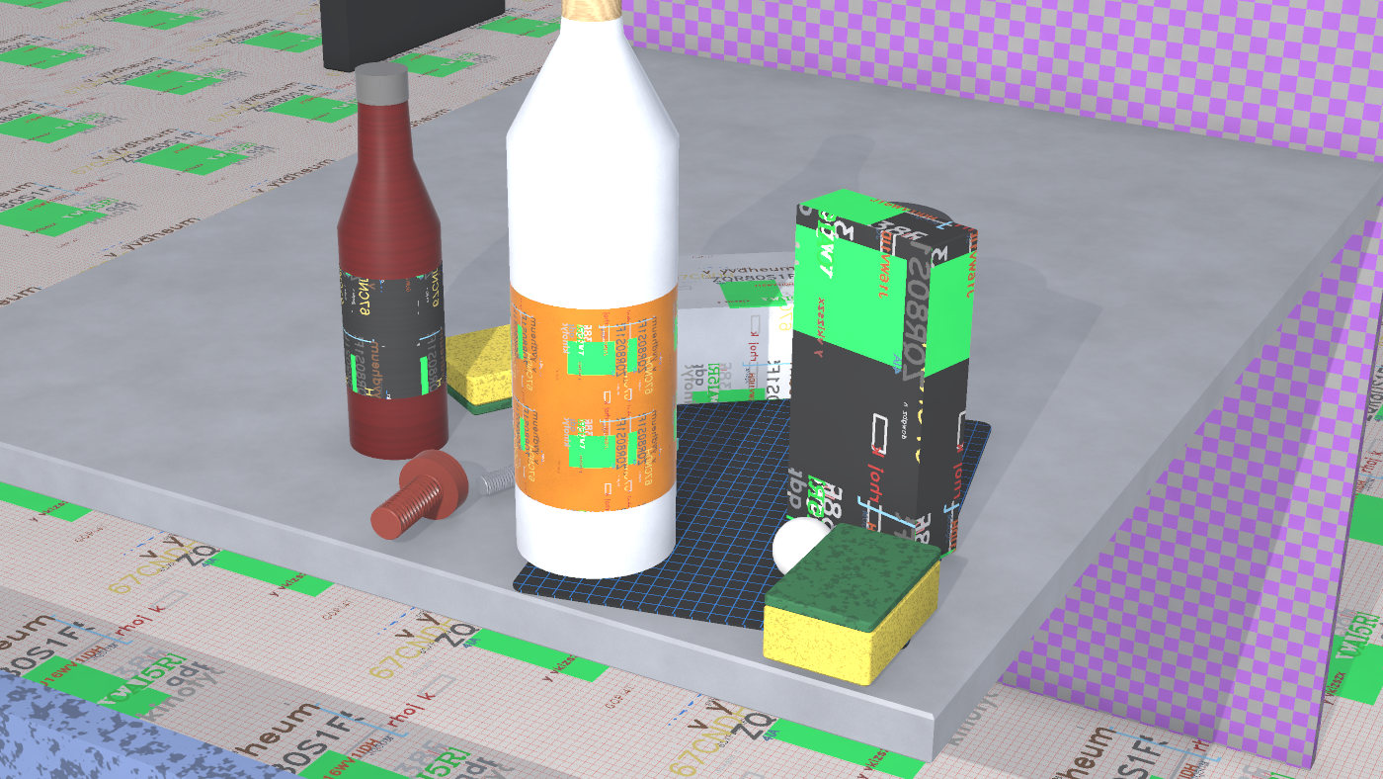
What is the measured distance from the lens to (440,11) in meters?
4.49

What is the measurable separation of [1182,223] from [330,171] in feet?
2.27

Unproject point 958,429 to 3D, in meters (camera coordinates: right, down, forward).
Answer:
(0.143, 0.021, 1.148)

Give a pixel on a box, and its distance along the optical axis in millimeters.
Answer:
(879,367), 1131 millimeters

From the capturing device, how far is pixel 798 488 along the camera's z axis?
1202 mm

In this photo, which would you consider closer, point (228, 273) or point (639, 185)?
point (639, 185)

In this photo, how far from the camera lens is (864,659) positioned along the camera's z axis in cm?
104.6

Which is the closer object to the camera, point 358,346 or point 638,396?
point 638,396

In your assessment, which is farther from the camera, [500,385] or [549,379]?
[500,385]

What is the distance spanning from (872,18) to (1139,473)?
2.732 ft

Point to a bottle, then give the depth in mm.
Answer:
(594, 305), 1087 mm

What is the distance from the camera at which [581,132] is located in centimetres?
105.7

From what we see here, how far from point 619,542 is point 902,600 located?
162mm

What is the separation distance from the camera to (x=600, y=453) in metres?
1.12

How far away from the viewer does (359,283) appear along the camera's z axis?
1.24m

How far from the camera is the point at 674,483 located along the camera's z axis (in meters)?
1.17

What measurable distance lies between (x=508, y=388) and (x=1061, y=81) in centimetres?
79.7

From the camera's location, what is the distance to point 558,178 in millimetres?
1062

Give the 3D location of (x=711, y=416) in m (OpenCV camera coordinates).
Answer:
(0.013, 0.017, 1.341)
